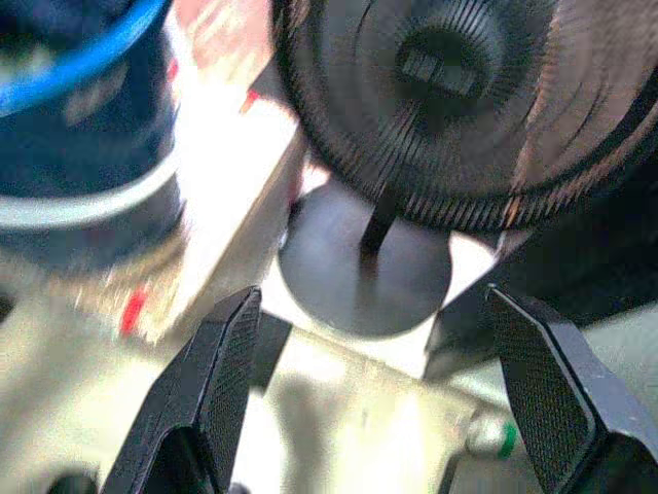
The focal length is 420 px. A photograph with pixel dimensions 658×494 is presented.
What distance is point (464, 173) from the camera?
16.33 inches

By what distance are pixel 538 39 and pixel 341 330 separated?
21.47 inches

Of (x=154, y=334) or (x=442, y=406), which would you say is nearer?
(x=154, y=334)

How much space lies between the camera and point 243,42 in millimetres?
988

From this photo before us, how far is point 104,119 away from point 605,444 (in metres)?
0.324

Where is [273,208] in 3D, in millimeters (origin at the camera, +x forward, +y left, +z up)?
(653, 87, 52)

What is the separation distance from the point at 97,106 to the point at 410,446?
27.99 inches

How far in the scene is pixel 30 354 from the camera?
0.691m

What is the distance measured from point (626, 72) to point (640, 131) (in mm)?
49

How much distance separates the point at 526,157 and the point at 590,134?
0.052 metres

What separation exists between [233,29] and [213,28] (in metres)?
0.048

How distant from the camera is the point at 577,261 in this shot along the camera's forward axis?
1.308 ft

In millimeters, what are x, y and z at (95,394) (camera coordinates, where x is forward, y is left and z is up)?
(685, 387, -253)

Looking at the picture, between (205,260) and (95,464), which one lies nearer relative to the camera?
(205,260)

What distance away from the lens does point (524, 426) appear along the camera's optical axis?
0.305 feet

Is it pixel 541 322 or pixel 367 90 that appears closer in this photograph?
pixel 541 322

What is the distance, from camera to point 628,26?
0.289 meters

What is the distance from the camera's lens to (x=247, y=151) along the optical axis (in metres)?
0.605

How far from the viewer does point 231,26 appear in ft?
3.293

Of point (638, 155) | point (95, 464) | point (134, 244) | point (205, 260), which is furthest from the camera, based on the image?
point (95, 464)

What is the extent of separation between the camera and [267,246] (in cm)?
69.0

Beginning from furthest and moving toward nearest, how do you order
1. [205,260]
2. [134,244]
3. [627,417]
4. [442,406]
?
[442,406], [205,260], [134,244], [627,417]

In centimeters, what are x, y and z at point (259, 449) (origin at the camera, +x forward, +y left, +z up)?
(69.1, 11.6, -34.6)
